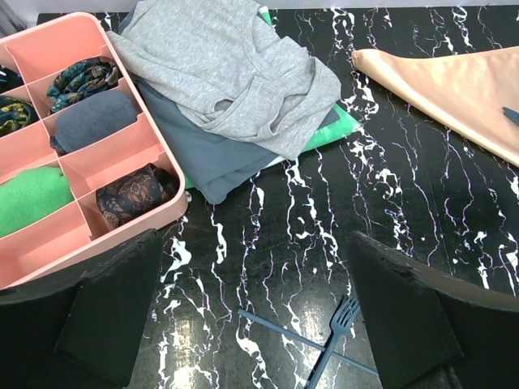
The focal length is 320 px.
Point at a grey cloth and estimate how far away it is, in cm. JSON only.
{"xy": [244, 83], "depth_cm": 42.4}
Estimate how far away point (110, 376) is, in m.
0.10
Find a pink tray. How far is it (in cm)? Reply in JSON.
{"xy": [73, 234], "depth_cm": 40.0}
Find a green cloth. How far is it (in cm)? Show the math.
Pixel: (38, 190)
Opposite edges: (17, 175), (39, 219)
Apparent size = √((39 − 17)² + (219 − 175)²) = 49 px
Real size ≈ 5.4 cm
Depth = focal length × real size / apparent size = 320 × 5.4 / 49 = 35.3 cm
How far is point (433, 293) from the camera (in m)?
0.08
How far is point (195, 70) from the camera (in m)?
0.43
